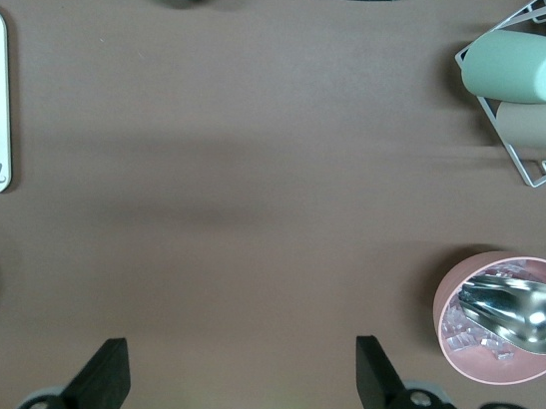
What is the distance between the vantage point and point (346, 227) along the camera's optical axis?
586 millimetres

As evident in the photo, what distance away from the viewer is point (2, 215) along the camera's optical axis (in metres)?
0.583

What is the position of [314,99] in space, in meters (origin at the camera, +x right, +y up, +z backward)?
(0.058, 0.146, -0.537)

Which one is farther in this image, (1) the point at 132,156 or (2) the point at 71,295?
(2) the point at 71,295

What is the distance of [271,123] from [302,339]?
0.353 meters

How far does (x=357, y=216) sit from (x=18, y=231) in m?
0.522

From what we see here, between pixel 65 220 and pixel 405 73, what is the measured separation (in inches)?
21.36

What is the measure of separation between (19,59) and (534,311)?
79.1 cm

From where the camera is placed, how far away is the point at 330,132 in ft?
1.799

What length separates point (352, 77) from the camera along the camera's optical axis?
52.9 centimetres

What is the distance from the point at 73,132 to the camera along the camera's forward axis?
0.549m

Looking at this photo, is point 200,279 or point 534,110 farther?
point 200,279

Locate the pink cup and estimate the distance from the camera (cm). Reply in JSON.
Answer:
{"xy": [487, 364], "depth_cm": 58.0}

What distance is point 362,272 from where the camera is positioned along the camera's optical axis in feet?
1.985

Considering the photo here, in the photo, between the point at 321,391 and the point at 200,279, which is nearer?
the point at 200,279

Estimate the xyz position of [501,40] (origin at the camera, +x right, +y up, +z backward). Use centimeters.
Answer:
(25.5, 18.3, -42.8)

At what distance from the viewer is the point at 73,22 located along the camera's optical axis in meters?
0.511

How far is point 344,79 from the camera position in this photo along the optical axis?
529mm
